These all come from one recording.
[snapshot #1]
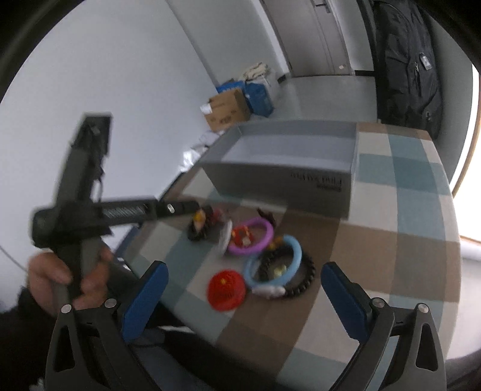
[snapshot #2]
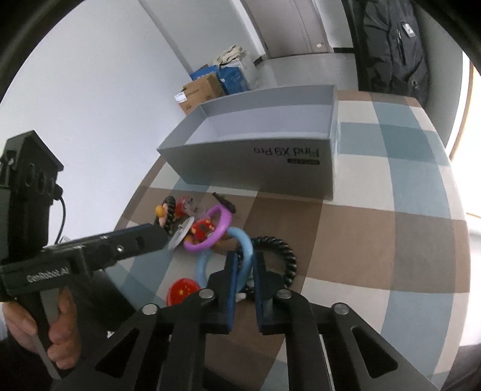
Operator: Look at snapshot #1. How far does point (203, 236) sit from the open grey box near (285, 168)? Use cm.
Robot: 12.1
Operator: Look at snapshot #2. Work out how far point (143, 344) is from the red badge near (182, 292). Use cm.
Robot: 10.0
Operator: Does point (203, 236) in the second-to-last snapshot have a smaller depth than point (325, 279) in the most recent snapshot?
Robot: no
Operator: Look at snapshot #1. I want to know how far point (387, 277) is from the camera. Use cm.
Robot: 11.6
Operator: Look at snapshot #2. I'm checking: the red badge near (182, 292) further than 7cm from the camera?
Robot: yes
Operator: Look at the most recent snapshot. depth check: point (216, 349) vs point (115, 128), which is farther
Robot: point (115, 128)
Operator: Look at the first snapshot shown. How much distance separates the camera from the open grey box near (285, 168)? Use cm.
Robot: 16.0
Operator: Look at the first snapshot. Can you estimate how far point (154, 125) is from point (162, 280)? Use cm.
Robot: 110.3
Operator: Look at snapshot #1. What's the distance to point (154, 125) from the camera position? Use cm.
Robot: 92.1
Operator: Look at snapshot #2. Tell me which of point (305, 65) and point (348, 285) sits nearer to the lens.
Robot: point (348, 285)
